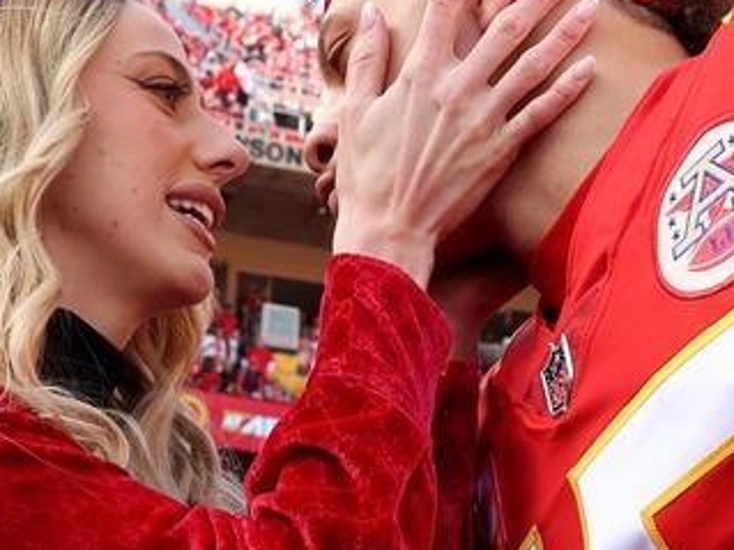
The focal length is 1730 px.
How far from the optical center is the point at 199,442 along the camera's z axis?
262 cm

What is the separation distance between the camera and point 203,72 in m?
27.1

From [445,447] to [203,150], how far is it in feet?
2.26

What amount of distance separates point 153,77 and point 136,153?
0.46 feet

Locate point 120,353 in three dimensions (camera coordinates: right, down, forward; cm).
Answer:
(-34, 11, 238)

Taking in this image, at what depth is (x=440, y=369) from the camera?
73.9 inches

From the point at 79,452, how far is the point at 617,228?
61 cm

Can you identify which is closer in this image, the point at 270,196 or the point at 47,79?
the point at 47,79

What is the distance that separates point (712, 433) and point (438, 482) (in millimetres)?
576

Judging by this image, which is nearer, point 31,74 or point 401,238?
point 401,238

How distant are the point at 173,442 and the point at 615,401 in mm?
1180

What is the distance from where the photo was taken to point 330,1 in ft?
6.85

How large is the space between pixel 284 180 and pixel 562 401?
955 inches

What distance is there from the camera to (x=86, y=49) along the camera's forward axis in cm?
233

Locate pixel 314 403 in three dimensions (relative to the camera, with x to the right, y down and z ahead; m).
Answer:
(-0.05, 0.13, 1.79)

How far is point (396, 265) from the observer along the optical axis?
187 cm

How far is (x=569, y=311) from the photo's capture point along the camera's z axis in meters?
1.66

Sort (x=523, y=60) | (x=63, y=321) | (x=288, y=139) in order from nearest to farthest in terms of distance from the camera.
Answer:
(x=523, y=60) → (x=63, y=321) → (x=288, y=139)

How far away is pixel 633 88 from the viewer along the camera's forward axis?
72.4 inches

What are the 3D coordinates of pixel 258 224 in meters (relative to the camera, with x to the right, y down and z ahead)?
(-1.71, -0.80, 27.50)

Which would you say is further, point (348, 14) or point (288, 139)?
point (288, 139)

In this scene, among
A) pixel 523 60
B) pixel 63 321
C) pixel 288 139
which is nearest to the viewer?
pixel 523 60

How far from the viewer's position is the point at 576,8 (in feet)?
5.98
